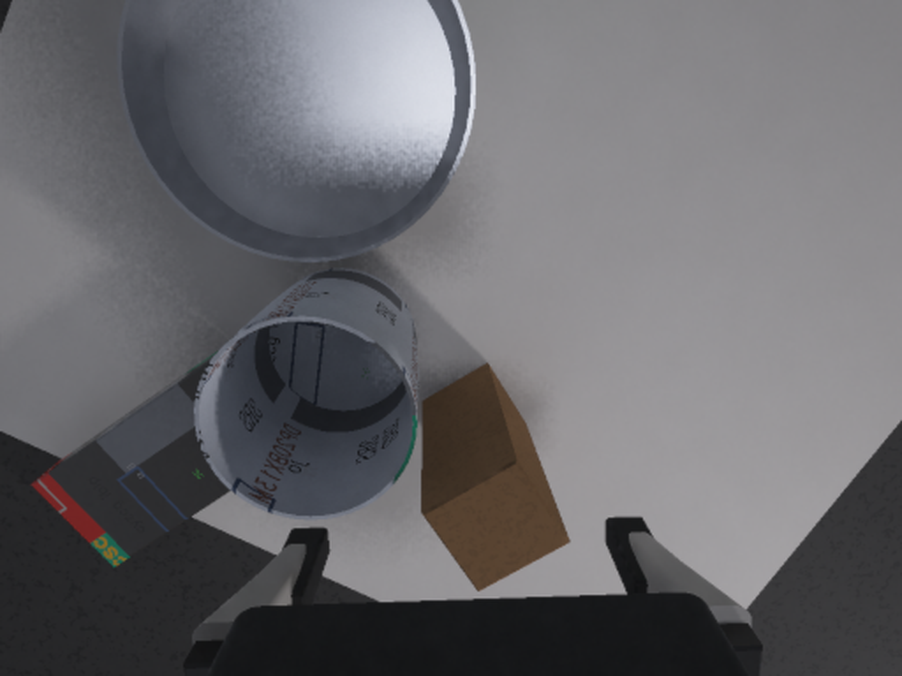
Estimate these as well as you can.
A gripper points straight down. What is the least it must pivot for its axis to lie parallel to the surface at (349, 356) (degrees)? 90
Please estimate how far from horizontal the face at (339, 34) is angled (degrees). 0
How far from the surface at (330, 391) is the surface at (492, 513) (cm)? 9.4
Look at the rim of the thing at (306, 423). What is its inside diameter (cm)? 5.6
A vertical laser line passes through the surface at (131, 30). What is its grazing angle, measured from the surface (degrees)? 5
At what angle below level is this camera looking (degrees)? 74
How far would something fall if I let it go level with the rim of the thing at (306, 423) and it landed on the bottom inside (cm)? 7.2
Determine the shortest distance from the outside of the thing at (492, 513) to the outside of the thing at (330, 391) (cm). 1.0
